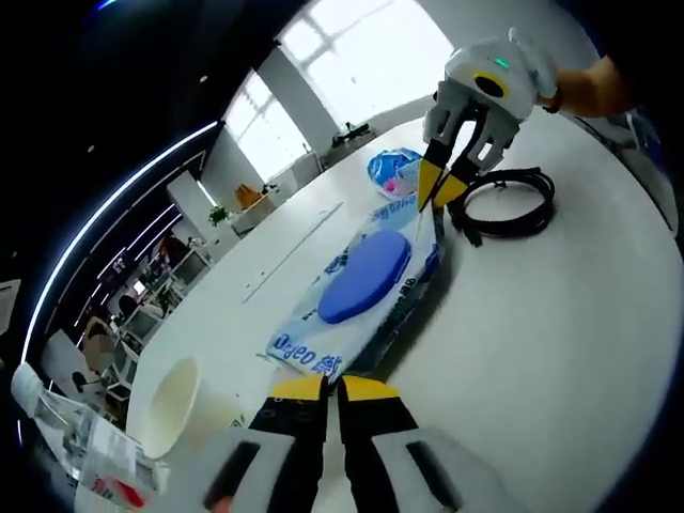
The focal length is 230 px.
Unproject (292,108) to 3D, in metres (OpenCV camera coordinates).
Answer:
(-0.604, -2.156, 2.420)

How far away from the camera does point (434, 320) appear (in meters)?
0.146

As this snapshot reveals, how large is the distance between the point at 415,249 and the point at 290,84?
123.77 inches

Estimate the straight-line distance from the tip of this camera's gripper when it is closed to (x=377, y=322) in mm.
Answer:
36

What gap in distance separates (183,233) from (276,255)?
5559 millimetres

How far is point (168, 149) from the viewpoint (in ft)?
9.242

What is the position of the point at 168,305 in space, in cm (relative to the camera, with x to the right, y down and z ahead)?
(-211.5, 45.4, 221.0)

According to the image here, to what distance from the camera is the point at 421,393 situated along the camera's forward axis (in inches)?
4.34

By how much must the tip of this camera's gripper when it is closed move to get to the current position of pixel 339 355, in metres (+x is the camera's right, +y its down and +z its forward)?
(0.004, 0.001, 0.002)

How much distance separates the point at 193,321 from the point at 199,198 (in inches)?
208.53

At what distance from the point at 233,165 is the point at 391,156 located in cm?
480.3

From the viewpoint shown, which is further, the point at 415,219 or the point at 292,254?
the point at 292,254

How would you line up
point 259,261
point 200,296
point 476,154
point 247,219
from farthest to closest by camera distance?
point 247,219, point 200,296, point 259,261, point 476,154

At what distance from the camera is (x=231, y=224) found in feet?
9.928

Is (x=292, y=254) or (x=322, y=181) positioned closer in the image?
(x=292, y=254)

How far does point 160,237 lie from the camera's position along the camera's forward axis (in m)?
4.123

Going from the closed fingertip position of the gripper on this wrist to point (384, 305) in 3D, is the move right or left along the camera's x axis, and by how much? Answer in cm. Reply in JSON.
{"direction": "right", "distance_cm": 3.5}

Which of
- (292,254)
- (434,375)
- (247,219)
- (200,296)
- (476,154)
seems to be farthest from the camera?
(247,219)

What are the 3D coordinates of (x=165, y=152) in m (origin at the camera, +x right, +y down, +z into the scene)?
(-3.158, -2.139, 2.794)

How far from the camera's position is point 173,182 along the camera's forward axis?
397.2cm

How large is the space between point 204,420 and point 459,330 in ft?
0.523

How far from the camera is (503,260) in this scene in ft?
0.469

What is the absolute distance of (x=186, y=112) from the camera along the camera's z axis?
8.101 ft

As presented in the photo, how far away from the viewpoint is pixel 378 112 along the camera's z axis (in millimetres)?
1976

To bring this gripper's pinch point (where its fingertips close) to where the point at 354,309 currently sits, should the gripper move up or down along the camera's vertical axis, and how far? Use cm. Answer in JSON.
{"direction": "up", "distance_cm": 2.1}

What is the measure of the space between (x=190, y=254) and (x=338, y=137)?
6.810ft
